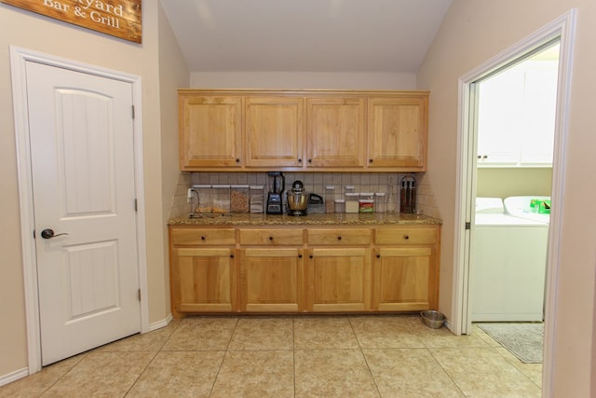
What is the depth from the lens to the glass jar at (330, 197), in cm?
321.7
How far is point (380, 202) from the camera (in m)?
3.25
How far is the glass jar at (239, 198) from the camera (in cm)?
319.7
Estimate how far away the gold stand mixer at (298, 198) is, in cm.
288.1
